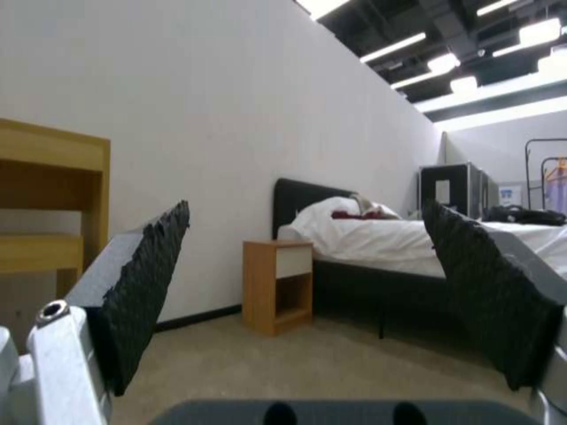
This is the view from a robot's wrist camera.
### Is pixel (357, 318) further away from the camera than pixel (396, 340)? Yes or no?
Yes.

### what is distance of pixel (200, 310) to the camera
Tell me briefly.
The camera is 2.01 metres from pixel (200, 310).

### Estimate how far from the lens pixel (316, 120) is. Tell me briefly.
It's roughly 2.85 metres from the lens.

### At what distance from the camera does pixel (270, 49) appear? Tell me briefly.
Around 2.44 metres.

